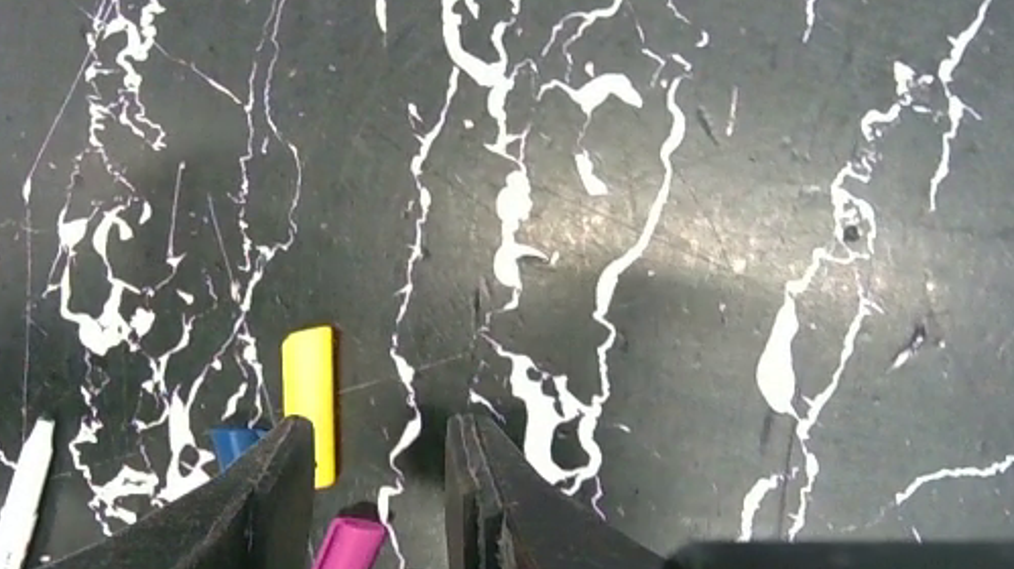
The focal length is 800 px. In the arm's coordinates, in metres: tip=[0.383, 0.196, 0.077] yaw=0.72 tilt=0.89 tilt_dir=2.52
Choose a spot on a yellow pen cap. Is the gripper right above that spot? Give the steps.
Yellow pen cap: pixel (309, 350)
Going straight down, the gripper lands at: (447, 398)
Offset right in the picture: about -0.034 m
Offset up in the picture: about 0.013 m
Picture right, in the arm's axes = (cos(yaw), sin(yaw)) = (cos(0.72), sin(0.72)) = (0.752, 0.659)
Picture up, in the arm's axes = (-sin(yaw), cos(yaw)) = (-0.659, 0.752)
Move = offset right * picture right + offset up * picture up = -0.034 * (0.752, 0.659) + 0.013 * (-0.659, 0.752) = (-0.034, -0.013) m
Target = tip + move = (0.383, 0.196) + (-0.034, -0.013) = (0.349, 0.183) m
Length of the move = sqrt((-0.034)^2 + (-0.013)^2) = 0.036 m
Lined up (within 0.02 m)? 0.036 >= 0.02, so no
